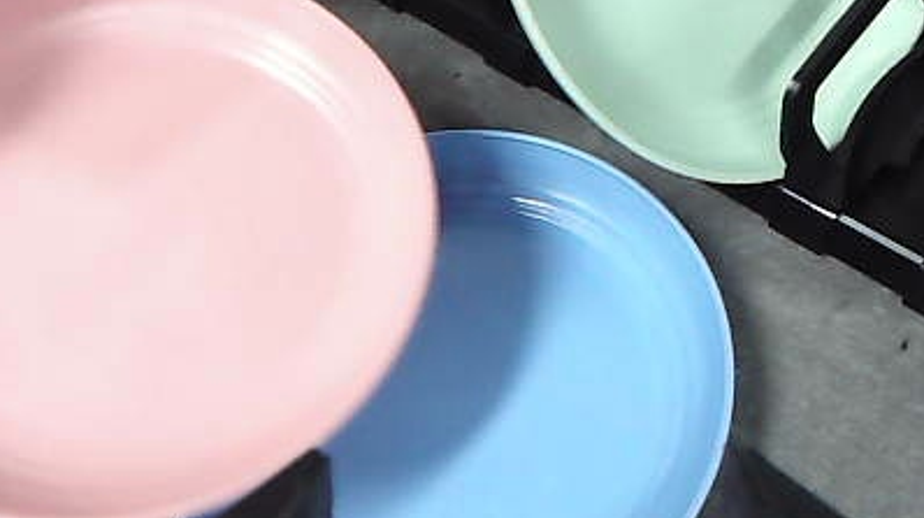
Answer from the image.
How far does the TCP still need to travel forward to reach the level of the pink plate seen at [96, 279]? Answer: Around 20.8 cm.
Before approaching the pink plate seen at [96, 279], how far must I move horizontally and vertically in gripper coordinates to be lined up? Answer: Left by 13.8 cm, down by 6.6 cm.
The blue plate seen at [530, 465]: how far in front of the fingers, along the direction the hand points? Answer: Around 20.4 cm.
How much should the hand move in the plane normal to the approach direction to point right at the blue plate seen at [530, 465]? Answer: Right by 0.3 cm, down by 13.4 cm.
